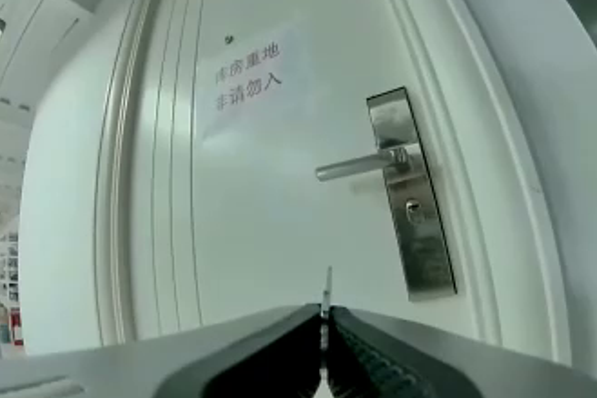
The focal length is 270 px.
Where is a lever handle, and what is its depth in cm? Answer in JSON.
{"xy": [396, 157], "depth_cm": 36.2}
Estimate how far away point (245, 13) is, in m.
0.64
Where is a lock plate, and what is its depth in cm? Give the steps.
Pixel: (411, 195)
Endpoints: (389, 91), (433, 297)
Span in pixels = √((433 - 389)² + (297 - 91)²) = 211 px
Physical span ≈ 32.8 cm
Distance from the camera = focal length · physical span / span in pixels = 270 · 32.8 / 211 = 42.0 cm
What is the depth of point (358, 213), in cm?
43.2
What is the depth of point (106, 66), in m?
0.87
